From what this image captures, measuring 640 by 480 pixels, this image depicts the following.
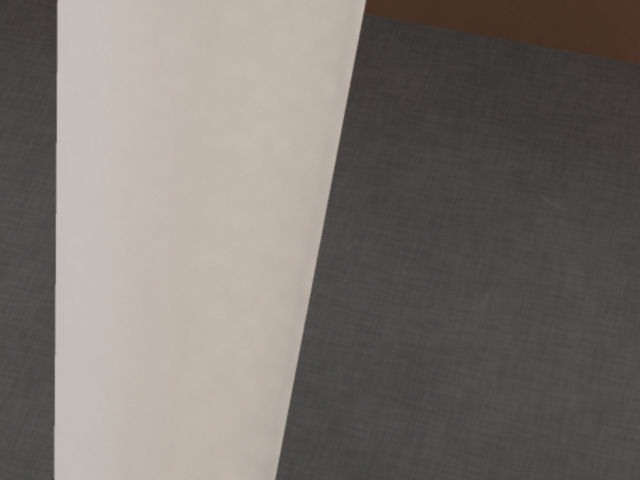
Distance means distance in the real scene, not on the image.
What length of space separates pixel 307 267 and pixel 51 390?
0.47 m

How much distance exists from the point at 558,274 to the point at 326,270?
13.5 cm

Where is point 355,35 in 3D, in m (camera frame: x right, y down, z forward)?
(0.009, -0.055, 0.450)

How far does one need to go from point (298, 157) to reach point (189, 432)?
0.399 ft

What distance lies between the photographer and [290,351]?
54.3 cm

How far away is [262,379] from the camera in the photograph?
535 millimetres

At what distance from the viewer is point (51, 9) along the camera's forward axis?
110.9cm

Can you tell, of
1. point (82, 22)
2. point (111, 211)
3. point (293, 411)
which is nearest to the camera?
point (82, 22)

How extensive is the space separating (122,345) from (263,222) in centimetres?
7.0

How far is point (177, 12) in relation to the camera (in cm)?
40.4

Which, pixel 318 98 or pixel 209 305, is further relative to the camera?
pixel 209 305

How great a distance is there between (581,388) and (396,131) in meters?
0.21

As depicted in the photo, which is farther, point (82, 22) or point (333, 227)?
point (333, 227)

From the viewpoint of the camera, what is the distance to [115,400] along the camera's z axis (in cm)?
53.2

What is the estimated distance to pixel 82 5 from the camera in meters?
0.42

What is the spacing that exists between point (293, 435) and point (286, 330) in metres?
0.41

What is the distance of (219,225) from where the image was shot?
0.46 meters

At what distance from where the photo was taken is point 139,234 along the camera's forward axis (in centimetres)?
46.7

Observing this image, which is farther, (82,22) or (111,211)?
(111,211)

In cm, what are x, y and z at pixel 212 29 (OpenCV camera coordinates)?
(-2.6, -5.1, 40.7)

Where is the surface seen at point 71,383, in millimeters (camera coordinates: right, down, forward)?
(-80, 46, 547)

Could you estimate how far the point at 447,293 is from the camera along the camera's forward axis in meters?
0.97

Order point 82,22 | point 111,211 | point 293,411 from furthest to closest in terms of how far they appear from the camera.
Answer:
point 293,411, point 111,211, point 82,22
